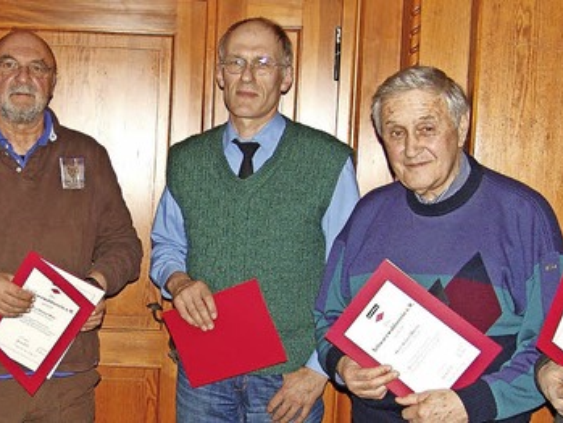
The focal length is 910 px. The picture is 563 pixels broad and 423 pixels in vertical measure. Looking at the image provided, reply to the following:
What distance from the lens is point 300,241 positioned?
9.75 ft

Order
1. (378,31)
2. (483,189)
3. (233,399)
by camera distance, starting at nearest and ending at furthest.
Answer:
(483,189), (233,399), (378,31)

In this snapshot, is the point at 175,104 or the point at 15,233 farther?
the point at 175,104

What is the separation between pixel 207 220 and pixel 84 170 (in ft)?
1.64

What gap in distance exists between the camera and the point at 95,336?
3.18 metres

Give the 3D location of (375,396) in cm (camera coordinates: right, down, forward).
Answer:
(25, 49, 244)

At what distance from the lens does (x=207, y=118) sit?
3.66 m

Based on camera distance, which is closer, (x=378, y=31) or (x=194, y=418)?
(x=194, y=418)

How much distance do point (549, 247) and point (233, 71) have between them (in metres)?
1.18

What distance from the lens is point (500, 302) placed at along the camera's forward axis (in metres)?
2.45

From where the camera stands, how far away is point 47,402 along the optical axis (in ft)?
9.82

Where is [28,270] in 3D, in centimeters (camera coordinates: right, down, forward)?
(-80, 19, 284)

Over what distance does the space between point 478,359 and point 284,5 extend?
183cm

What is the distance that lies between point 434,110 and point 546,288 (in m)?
0.55

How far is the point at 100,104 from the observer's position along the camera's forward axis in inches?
143

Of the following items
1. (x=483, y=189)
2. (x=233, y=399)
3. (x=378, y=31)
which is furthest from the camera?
(x=378, y=31)

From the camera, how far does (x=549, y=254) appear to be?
2.45 metres

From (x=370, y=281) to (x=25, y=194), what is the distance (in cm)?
126

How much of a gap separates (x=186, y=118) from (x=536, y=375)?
6.02 ft

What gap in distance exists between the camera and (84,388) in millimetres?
3087

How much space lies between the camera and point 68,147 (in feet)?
10.4

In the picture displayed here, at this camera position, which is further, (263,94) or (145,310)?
(145,310)

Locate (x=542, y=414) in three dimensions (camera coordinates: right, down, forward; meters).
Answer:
(0.93, 0.72, 3.33)
